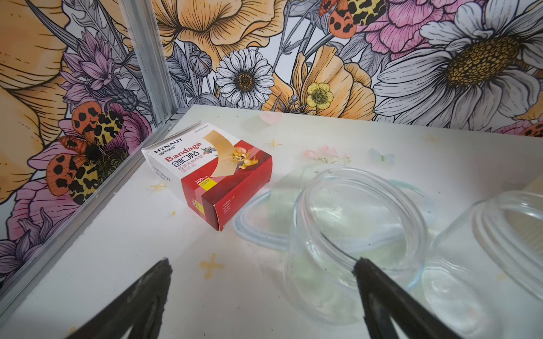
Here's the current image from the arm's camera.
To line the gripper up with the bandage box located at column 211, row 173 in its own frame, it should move 63 millimeters left and 20 millimeters down.
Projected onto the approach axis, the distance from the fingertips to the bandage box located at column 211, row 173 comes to 130 millimeters.
